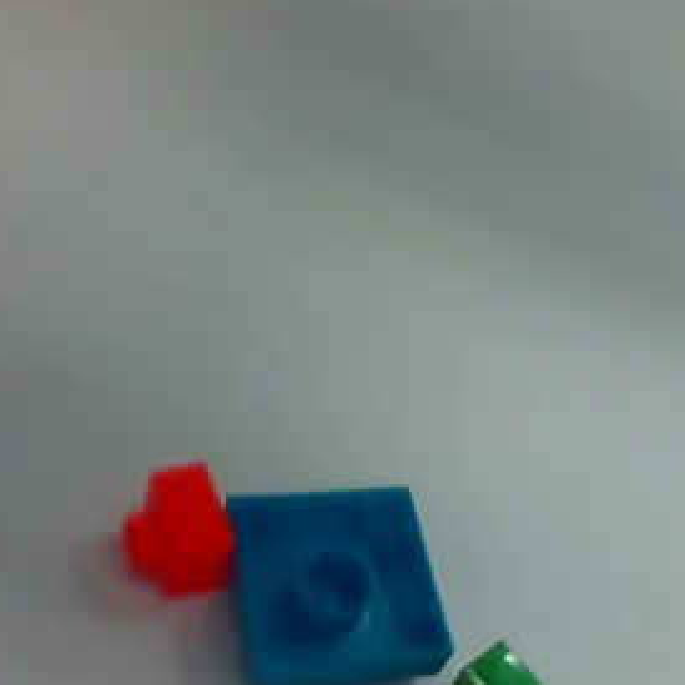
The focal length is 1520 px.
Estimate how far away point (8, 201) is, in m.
0.286
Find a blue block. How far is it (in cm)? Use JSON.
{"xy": [334, 593], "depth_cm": 24.5}
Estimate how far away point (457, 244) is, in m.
0.306
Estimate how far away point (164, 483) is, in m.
0.243
